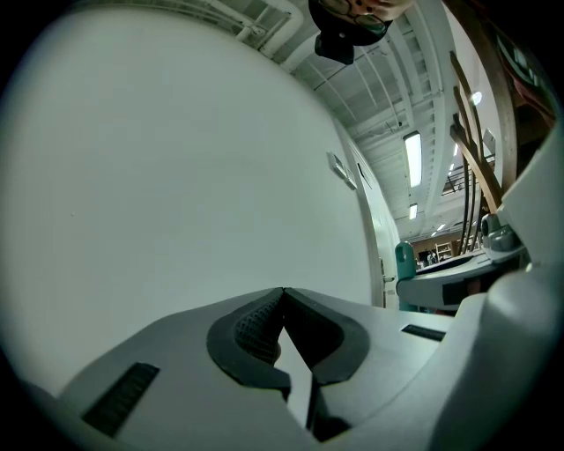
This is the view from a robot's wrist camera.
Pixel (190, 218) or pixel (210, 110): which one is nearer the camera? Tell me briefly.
Going with pixel (190, 218).
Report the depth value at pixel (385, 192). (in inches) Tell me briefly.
About 101.0 inches from the camera.
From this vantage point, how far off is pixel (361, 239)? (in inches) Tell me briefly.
Roughly 19.1 inches.
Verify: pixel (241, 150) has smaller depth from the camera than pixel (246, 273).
No
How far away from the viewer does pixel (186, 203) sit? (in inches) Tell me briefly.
Depth: 5.0 inches.
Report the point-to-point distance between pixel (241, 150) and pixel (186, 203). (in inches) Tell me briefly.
About 4.9 inches, straight-line.
